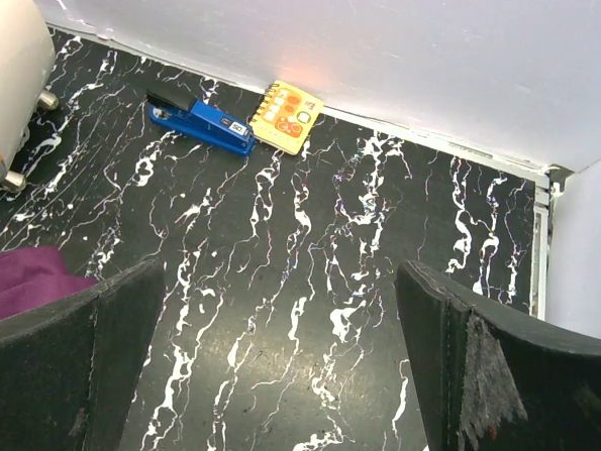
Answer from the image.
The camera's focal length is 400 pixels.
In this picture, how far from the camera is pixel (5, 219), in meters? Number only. 0.471
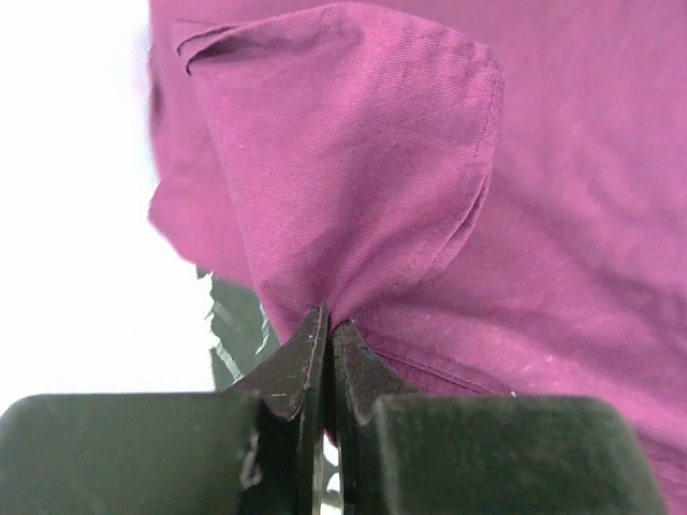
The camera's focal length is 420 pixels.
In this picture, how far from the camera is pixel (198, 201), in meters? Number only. 0.305
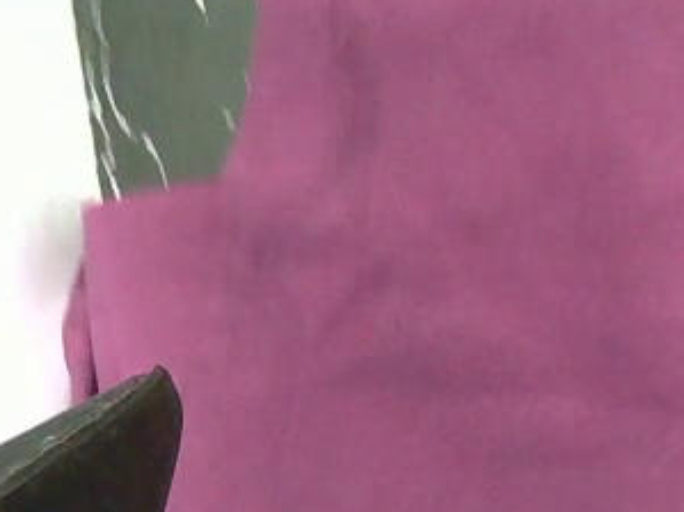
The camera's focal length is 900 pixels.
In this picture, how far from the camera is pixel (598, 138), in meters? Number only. 0.185
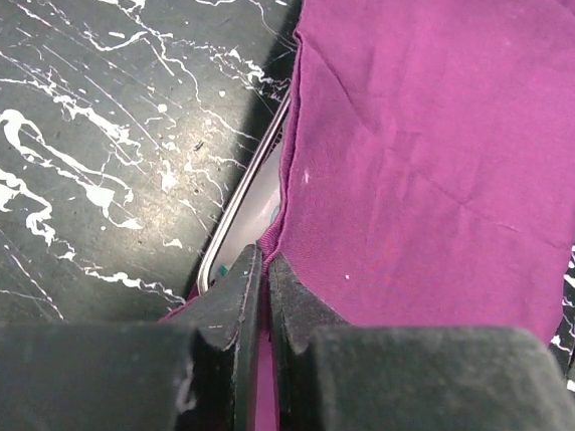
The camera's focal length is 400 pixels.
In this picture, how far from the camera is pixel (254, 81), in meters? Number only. 0.319
